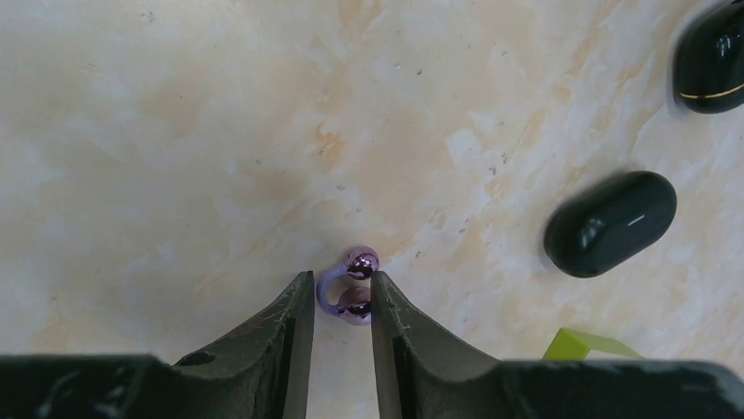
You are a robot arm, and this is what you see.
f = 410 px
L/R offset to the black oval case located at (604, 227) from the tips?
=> right by 11.4 centimeters
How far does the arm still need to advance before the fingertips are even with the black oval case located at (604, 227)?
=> 3.2 centimeters
